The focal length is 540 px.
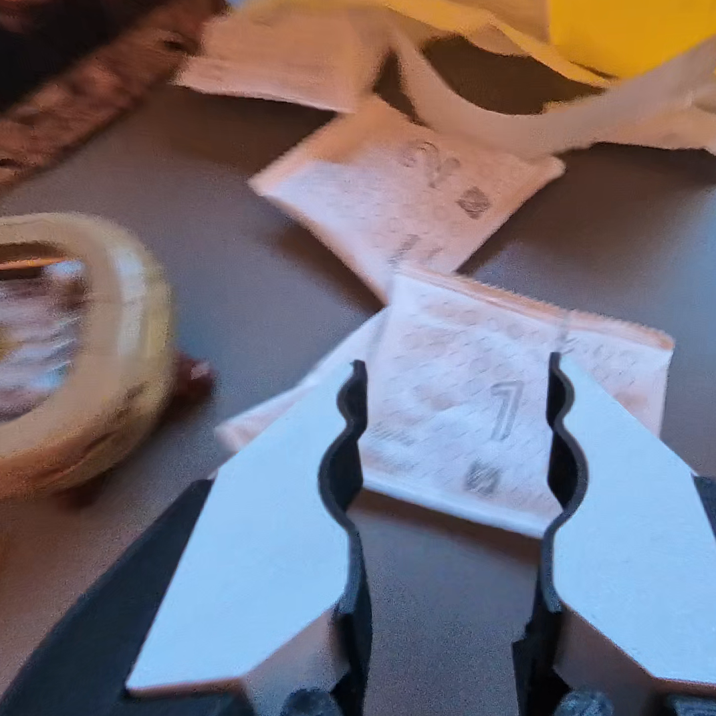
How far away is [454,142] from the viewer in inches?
9.52

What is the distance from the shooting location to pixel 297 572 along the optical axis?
76 millimetres

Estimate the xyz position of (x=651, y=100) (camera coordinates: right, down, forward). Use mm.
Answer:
(114, -98, 199)

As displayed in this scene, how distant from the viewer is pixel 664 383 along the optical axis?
0.179 metres

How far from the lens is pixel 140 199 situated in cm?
28.1

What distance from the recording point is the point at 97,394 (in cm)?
17.5

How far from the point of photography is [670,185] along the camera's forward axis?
214 mm

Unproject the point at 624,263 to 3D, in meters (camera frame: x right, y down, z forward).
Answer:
(0.108, -0.037, 0.204)

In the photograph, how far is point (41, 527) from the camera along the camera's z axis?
0.727ft

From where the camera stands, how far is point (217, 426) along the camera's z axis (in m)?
0.221

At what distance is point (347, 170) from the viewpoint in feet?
0.812
